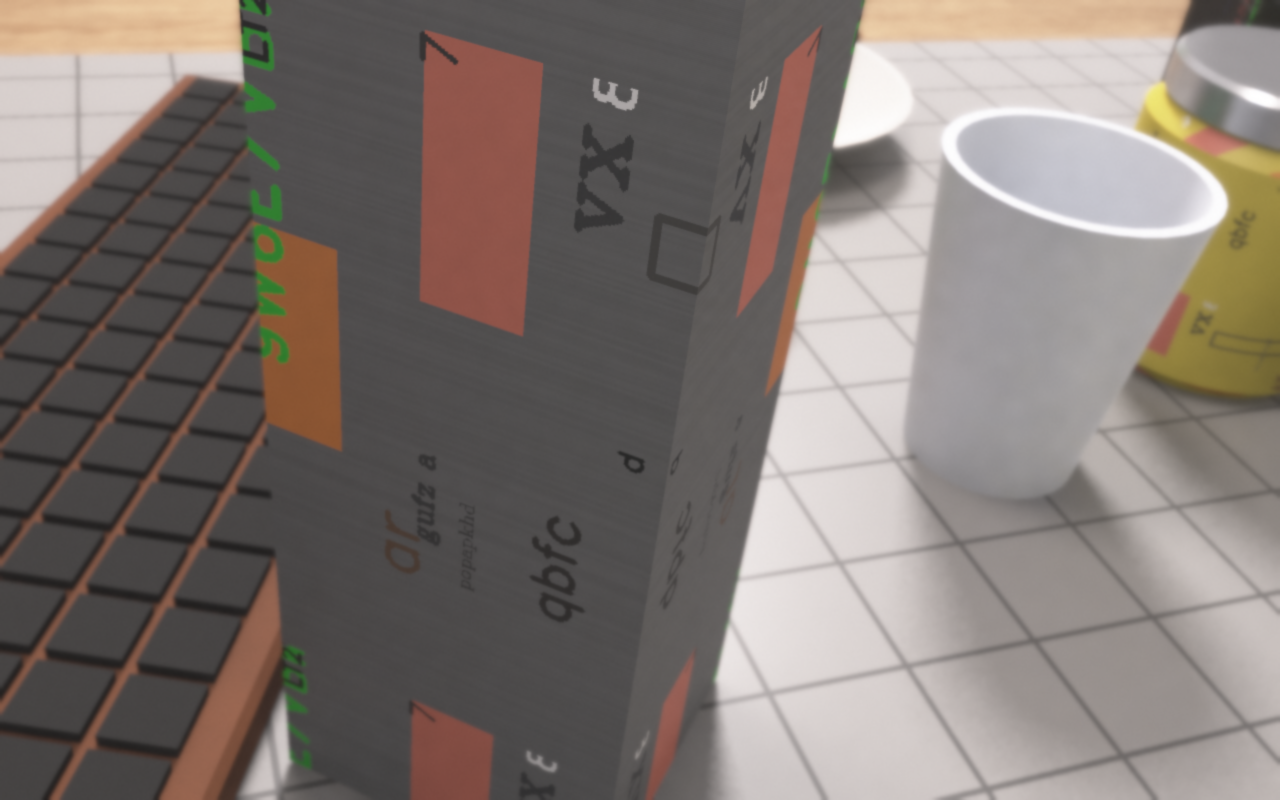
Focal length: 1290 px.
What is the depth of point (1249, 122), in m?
0.374
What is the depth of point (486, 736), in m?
0.234
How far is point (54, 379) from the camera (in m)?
0.337
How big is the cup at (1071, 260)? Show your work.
Real span ~ 10.6 cm
Edge pixels: (1038, 496), (1092, 119)
Apparent span = sqrt((1092 - 1038)**2 + (496 - 119)**2) = 381 px
